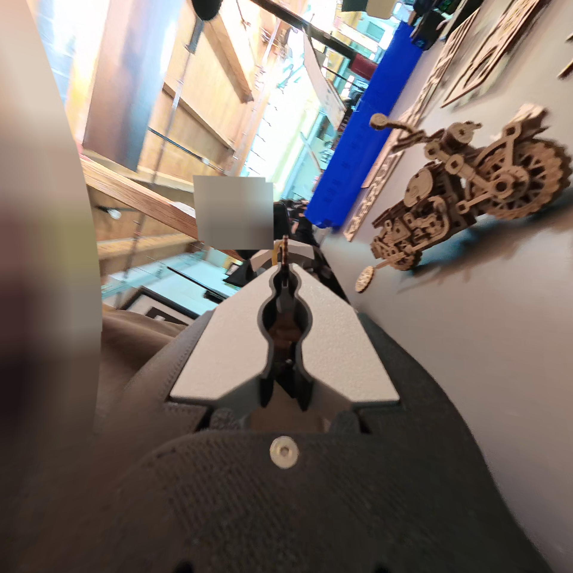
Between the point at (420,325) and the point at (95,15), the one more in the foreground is the point at (420,325).
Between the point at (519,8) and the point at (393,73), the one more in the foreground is the point at (519,8).
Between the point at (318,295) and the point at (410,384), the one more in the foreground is the point at (410,384).
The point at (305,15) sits 4968 millimetres from the camera.
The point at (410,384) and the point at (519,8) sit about 368 millimetres from each other.
